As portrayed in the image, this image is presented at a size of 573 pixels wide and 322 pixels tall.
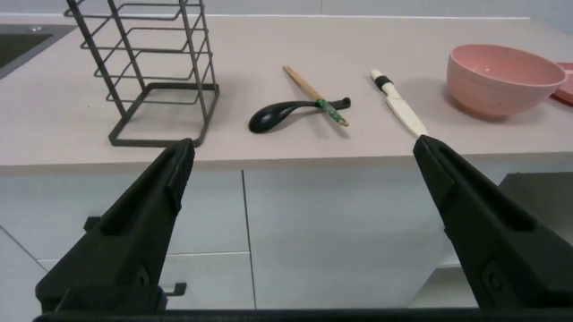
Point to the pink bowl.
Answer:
(506, 80)

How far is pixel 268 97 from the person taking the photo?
47.1cm

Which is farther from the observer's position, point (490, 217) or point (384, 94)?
point (384, 94)

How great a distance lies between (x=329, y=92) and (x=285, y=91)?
0.247 ft

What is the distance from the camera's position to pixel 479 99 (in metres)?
0.414

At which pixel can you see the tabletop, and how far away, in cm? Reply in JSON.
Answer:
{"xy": [54, 116], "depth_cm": 42.1}

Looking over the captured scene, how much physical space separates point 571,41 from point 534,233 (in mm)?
986

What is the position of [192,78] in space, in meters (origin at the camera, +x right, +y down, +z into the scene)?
(-0.164, -0.151, 0.512)

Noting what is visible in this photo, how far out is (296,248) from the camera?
52.7cm

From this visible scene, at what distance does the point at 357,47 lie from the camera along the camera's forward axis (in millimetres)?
652

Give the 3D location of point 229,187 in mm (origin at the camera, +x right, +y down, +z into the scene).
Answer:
(-77, 32, 403)

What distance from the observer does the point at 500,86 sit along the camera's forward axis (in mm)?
381

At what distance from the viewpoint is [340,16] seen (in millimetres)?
827

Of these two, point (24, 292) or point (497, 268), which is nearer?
point (497, 268)

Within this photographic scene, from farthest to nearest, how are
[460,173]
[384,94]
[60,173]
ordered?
[384,94] → [60,173] → [460,173]

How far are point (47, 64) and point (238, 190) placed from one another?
18.32 inches

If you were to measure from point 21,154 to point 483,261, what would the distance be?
47.6 cm

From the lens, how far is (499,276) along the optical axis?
0.078 m

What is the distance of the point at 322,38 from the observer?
691mm
